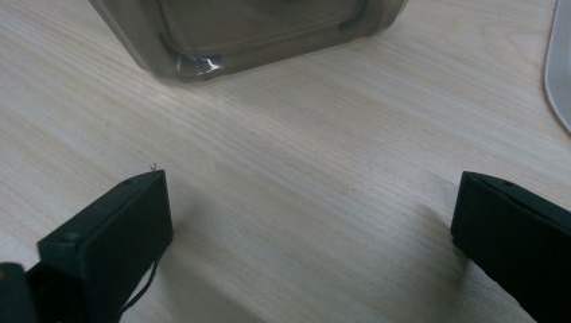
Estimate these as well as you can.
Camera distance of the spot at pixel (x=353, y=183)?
10.5 centimeters
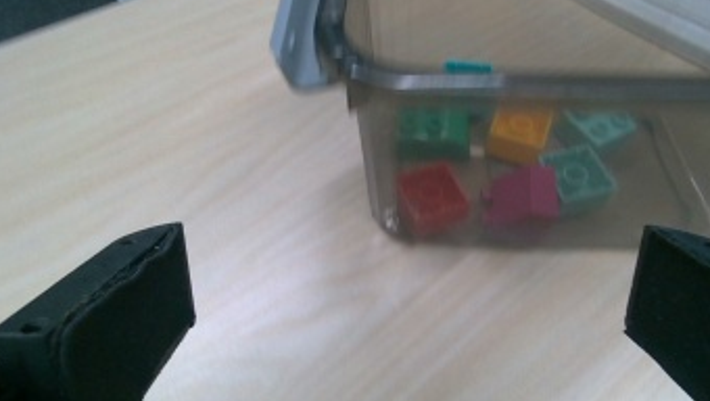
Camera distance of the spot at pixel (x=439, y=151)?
18.0 centimeters
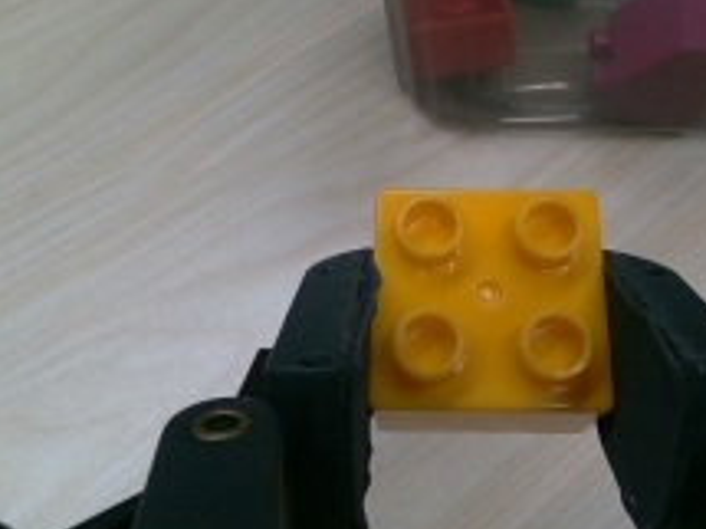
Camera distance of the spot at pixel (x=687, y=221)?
20.1 centimeters
